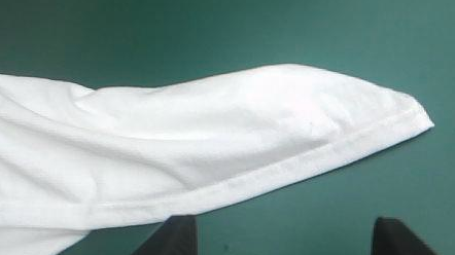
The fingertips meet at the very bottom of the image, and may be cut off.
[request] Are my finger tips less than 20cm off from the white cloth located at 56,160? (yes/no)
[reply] no
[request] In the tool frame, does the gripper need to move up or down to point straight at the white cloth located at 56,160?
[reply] down
